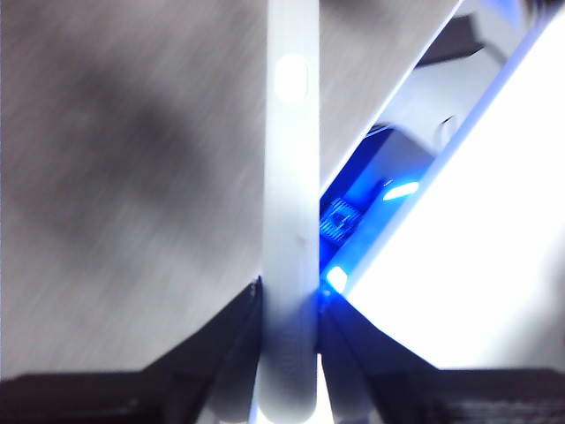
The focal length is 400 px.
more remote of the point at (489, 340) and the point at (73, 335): The point at (489, 340).
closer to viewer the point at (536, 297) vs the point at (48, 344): The point at (48, 344).
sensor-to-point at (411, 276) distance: 24 cm.
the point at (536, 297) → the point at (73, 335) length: 28 cm.
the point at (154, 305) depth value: 22 cm.
